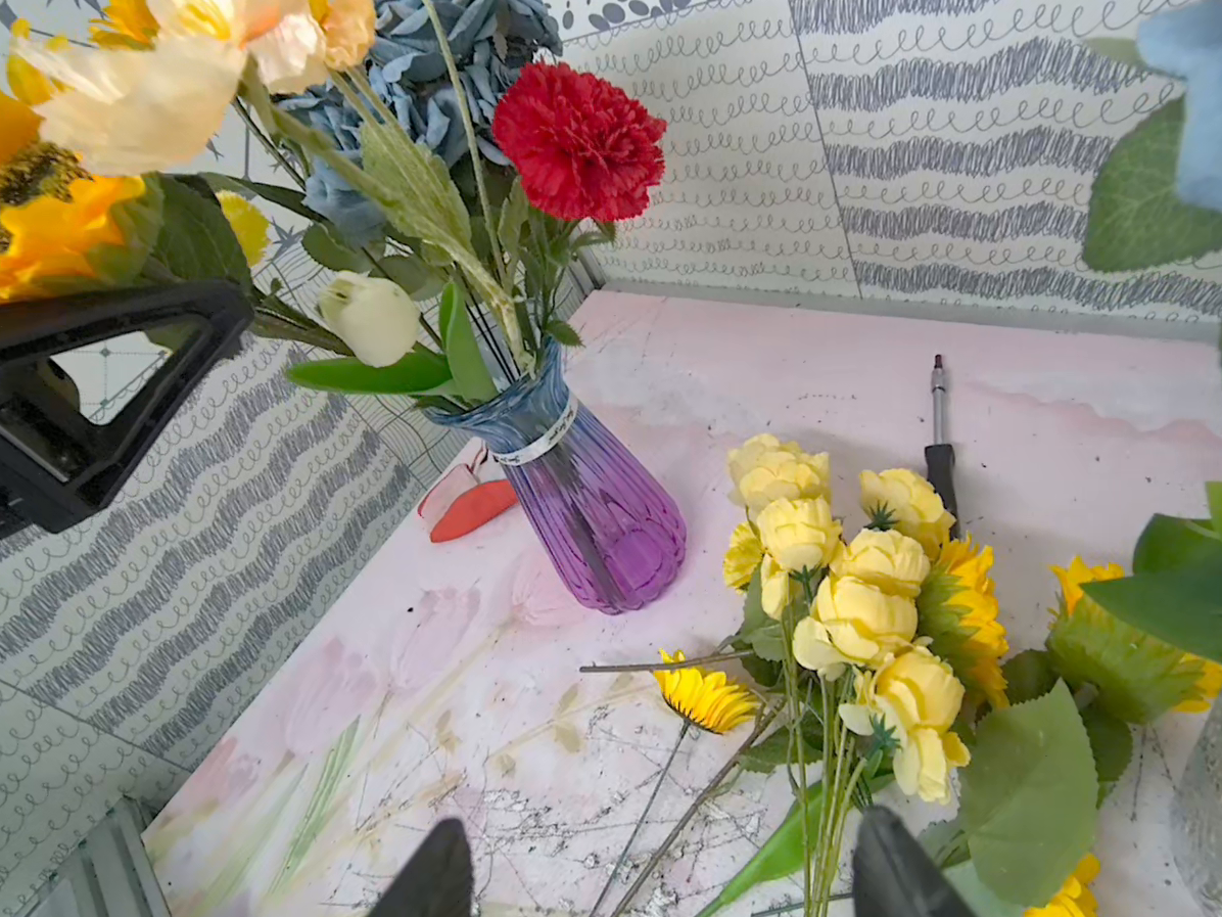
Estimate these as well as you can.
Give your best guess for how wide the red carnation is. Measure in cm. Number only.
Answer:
7.0
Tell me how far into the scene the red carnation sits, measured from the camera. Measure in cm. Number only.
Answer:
27.8
